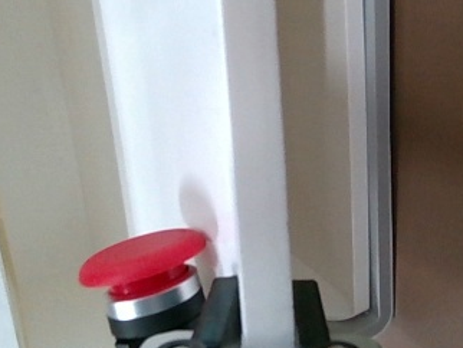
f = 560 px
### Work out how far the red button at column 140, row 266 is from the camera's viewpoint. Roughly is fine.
around 16 cm

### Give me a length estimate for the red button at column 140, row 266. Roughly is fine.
around 3 cm

